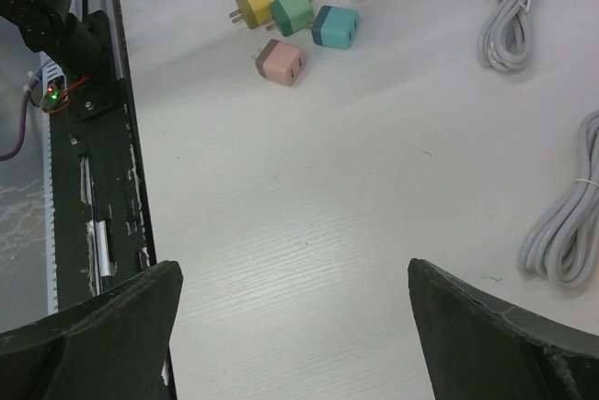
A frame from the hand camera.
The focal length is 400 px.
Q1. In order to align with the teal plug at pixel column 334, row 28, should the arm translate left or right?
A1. Right

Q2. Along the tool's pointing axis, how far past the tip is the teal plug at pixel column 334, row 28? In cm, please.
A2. 38.0 centimeters

